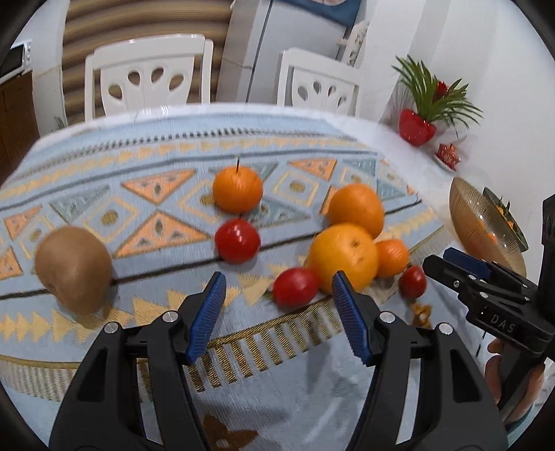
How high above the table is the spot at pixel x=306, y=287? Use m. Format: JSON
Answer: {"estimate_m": 0.022}
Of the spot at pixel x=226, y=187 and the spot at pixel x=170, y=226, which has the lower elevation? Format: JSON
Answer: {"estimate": "spot at pixel x=170, y=226"}
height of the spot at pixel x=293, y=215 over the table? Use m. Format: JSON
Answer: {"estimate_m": 0.000}
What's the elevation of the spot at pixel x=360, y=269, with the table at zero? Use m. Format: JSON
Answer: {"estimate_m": 0.036}
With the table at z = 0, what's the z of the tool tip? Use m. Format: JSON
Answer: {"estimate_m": 0.027}
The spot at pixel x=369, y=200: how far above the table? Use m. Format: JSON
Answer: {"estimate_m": 0.047}
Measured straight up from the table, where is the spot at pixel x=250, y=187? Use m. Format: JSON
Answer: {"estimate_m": 0.026}
